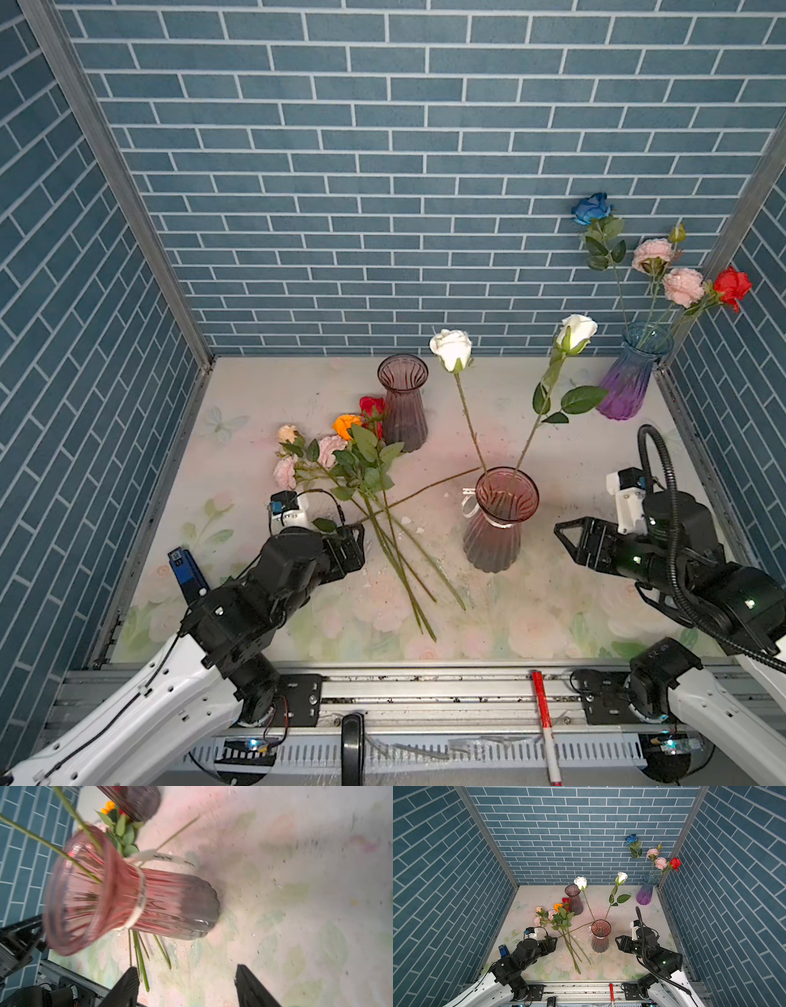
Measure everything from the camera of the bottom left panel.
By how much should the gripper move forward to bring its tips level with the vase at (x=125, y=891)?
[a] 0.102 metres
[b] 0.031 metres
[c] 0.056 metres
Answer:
[c] 0.056 metres
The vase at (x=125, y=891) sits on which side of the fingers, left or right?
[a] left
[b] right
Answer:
[a] left
